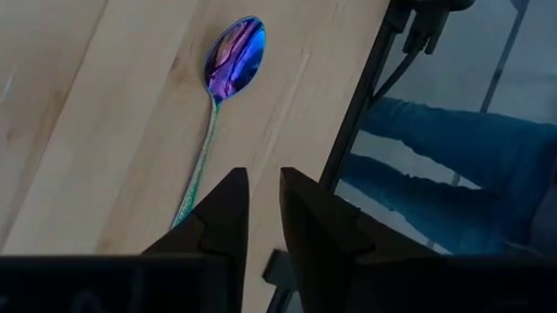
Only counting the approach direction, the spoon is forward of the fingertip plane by 12 cm.
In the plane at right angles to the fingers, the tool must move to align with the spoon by 1 cm to the left and 2 cm up.
